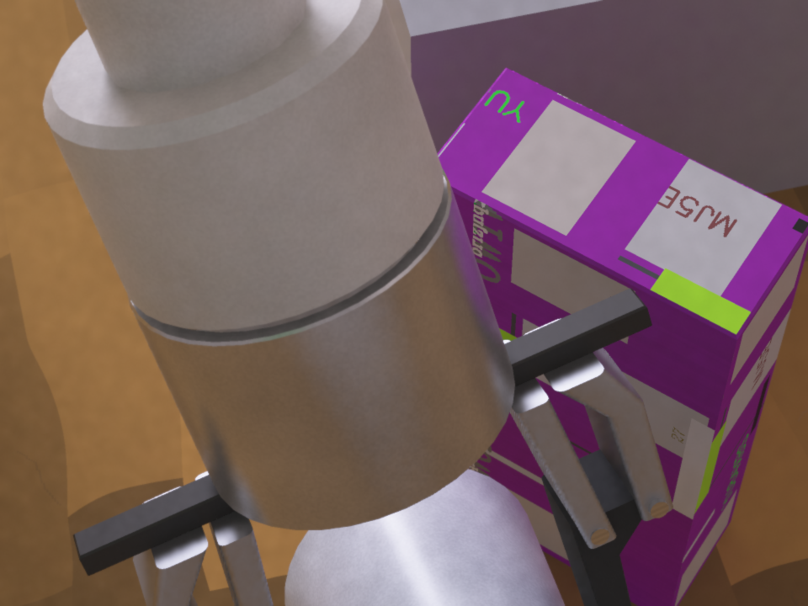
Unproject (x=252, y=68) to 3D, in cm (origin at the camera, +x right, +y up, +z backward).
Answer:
(-2.8, 4.3, -36.2)

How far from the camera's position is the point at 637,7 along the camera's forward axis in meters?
0.591

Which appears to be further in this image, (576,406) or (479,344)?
(576,406)

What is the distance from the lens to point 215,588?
61.5 cm

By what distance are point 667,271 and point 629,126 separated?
0.564 feet

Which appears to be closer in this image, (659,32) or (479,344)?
(479,344)

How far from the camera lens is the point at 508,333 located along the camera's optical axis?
20.79 inches

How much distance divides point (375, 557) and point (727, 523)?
0.168 meters

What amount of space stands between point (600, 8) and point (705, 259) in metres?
0.134

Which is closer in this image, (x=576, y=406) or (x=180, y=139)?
(x=180, y=139)

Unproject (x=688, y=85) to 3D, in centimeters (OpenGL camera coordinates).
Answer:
(9.0, 6.9, -62.9)

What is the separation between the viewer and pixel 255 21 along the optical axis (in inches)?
14.22

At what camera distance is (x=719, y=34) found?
611 mm

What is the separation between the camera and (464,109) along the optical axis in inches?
24.13

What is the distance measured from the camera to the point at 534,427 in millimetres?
432

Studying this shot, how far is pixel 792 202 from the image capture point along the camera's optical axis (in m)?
0.691

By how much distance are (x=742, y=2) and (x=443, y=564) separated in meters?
0.214
